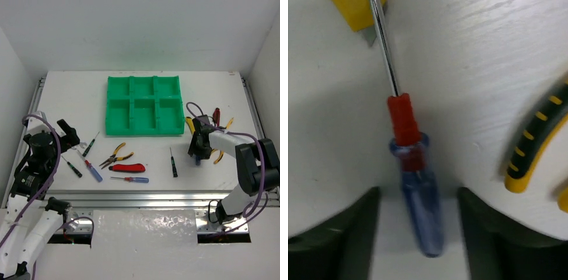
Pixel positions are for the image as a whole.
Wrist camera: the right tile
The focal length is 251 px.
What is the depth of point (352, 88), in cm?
12.1
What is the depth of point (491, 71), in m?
0.12
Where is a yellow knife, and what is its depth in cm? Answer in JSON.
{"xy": [355, 12], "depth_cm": 10.0}
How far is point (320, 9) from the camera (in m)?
0.10
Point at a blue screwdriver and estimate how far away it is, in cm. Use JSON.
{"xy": [417, 203], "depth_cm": 13.4}
